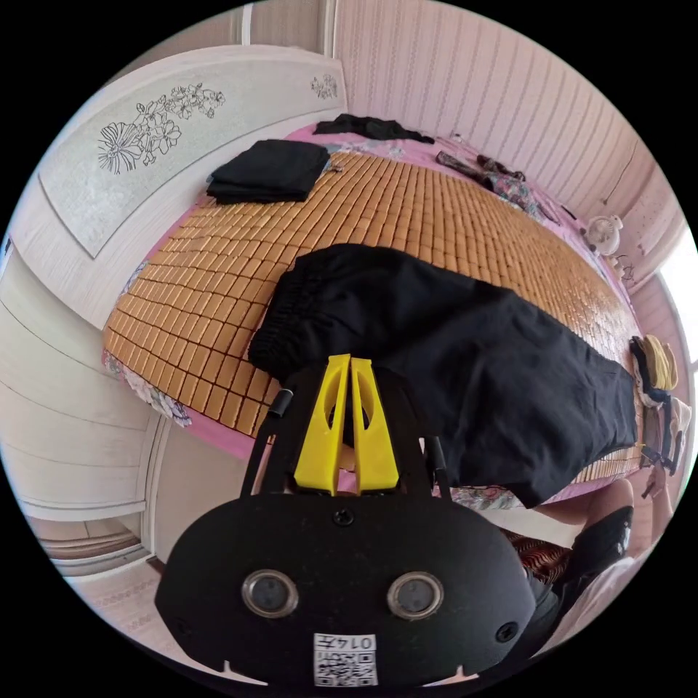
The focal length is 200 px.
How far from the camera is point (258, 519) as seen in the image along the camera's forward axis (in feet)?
0.14

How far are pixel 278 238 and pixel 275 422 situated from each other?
331 millimetres

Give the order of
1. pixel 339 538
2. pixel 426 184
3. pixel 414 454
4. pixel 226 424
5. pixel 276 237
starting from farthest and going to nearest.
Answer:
pixel 426 184
pixel 276 237
pixel 226 424
pixel 414 454
pixel 339 538

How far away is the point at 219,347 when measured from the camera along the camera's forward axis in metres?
0.23

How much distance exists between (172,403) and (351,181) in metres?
0.58

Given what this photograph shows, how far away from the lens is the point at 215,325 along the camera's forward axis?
23.9cm

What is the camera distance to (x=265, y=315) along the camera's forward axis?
0.753 ft

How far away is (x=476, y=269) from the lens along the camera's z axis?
0.31 metres

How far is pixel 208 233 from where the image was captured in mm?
307

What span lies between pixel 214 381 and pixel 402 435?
9.31 inches

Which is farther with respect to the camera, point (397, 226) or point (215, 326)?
point (397, 226)

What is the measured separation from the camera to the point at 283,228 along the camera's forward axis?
31.2cm

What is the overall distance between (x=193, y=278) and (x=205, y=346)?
0.467 ft

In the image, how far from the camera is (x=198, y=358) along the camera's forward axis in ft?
0.73

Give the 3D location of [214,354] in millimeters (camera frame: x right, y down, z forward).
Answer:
(-176, -2, 227)

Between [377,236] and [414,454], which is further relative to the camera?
[377,236]

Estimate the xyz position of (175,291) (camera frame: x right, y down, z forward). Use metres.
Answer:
(-0.295, -0.107, 0.255)

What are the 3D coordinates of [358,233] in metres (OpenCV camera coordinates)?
(0.011, -0.210, 0.315)

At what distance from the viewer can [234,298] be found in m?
0.26

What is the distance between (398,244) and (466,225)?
209 mm

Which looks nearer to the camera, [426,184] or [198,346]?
[198,346]

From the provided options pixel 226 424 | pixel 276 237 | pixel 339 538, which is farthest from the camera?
pixel 276 237
